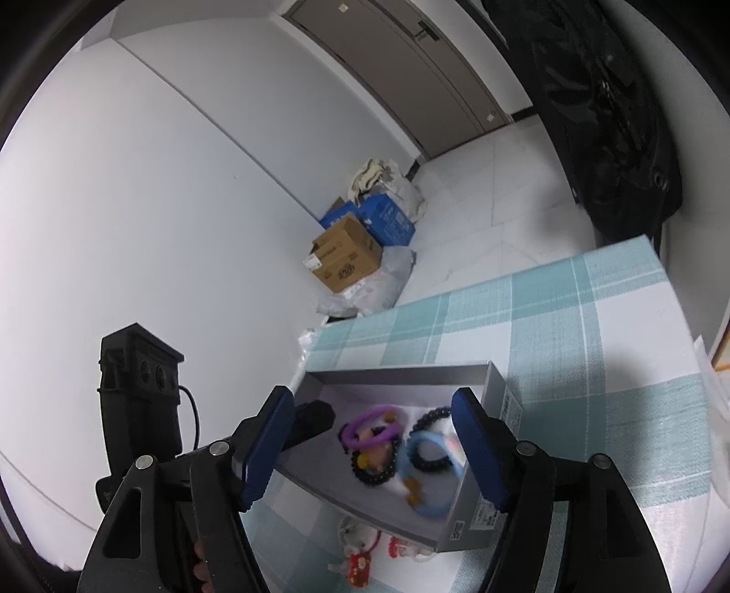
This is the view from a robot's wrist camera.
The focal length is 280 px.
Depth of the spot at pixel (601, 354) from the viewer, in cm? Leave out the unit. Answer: 13.9
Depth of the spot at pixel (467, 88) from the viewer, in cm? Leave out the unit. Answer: 155.7
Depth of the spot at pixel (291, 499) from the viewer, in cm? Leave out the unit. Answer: 24.0
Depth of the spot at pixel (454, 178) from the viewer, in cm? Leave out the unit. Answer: 162.2
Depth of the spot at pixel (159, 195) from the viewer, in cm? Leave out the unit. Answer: 79.9
